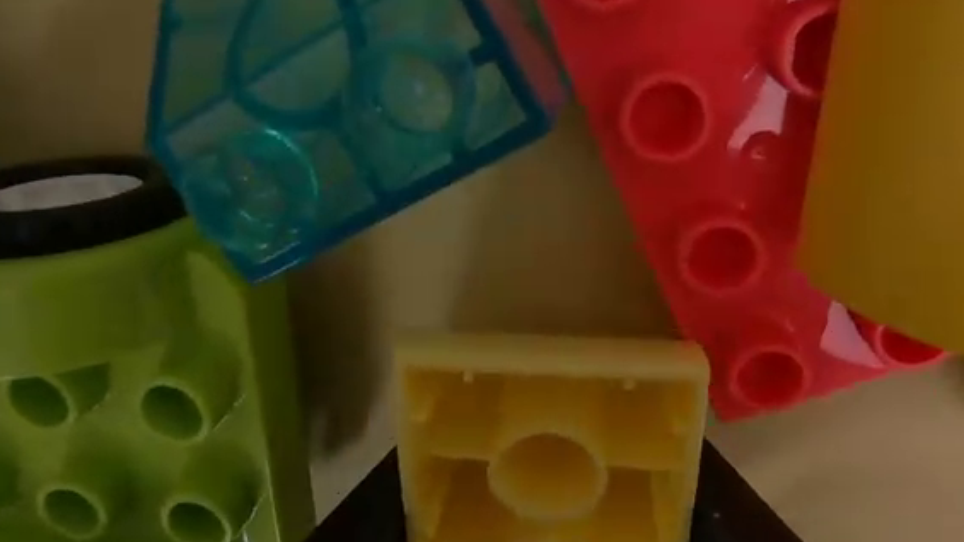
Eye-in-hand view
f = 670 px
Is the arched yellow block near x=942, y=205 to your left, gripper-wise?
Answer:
No
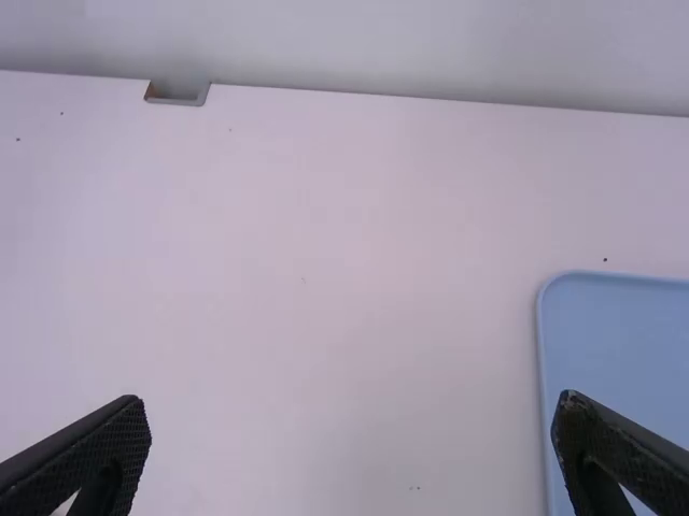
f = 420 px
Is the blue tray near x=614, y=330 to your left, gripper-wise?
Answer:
No
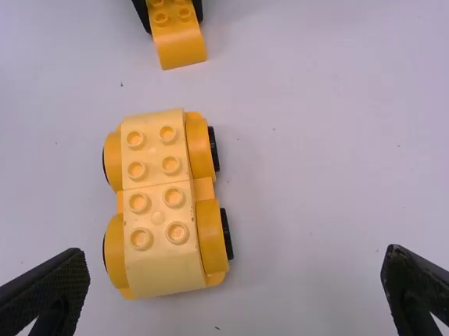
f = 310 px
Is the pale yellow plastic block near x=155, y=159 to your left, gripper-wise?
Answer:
Yes
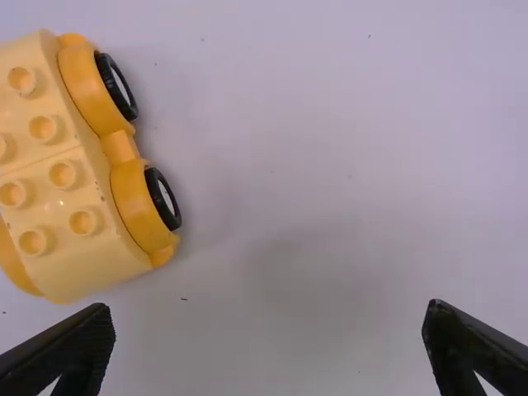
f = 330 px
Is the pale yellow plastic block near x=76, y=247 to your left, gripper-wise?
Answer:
Yes
